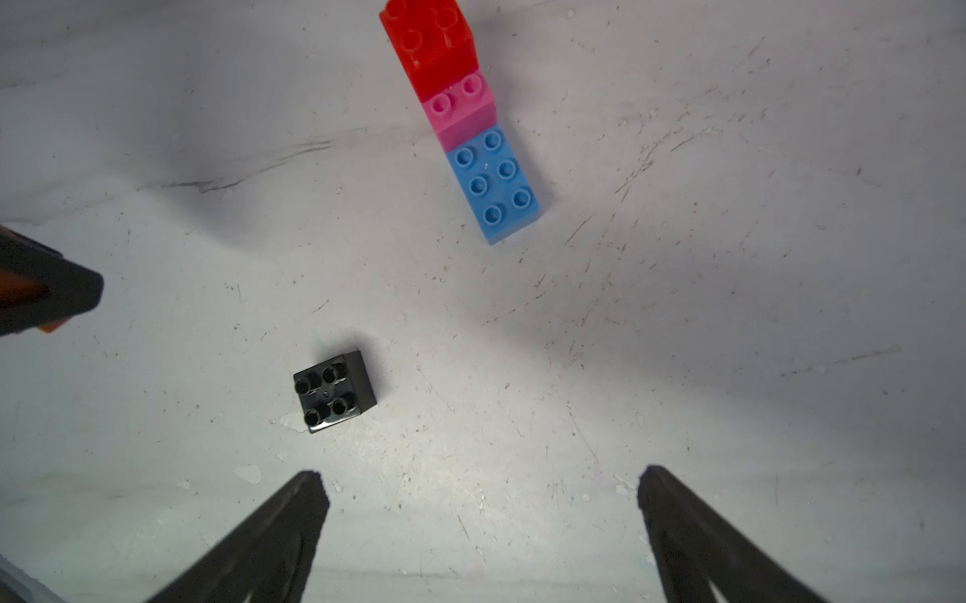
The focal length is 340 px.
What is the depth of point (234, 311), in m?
0.21
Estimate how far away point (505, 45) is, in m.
0.20
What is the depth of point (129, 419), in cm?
21.9
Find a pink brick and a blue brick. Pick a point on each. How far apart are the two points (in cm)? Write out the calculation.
Pink brick: pixel (461, 109), depth ≈ 16.1 cm
Blue brick: pixel (494, 185), depth ≈ 17.8 cm
Gap across the image ≈ 3.3 cm
Depth gap = 17.8 - 16.1 = 1.7 cm
Distance = sqrt(gap across the image^2 + depth gap^2) = sqrt(3.3^2 + 1.7^2) = 3.7 cm
